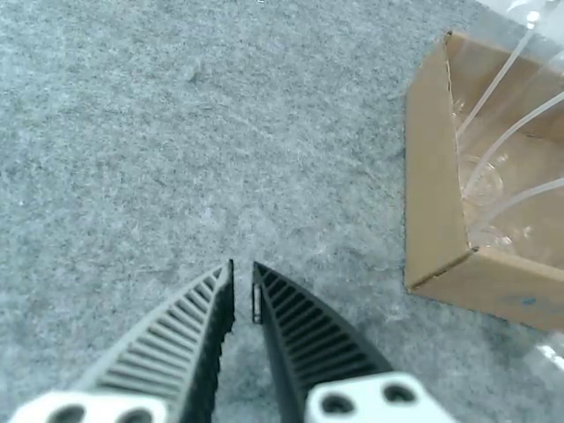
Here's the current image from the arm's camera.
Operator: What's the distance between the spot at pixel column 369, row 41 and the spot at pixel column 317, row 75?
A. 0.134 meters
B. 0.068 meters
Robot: B.
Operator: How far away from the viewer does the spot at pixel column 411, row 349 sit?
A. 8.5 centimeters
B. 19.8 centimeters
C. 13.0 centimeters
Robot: B.
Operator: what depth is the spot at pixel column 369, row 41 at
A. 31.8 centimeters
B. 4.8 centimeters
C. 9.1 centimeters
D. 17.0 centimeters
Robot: A.
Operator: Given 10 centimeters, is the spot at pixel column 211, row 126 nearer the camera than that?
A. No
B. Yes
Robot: A.
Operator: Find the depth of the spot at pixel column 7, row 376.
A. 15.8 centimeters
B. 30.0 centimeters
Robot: A.
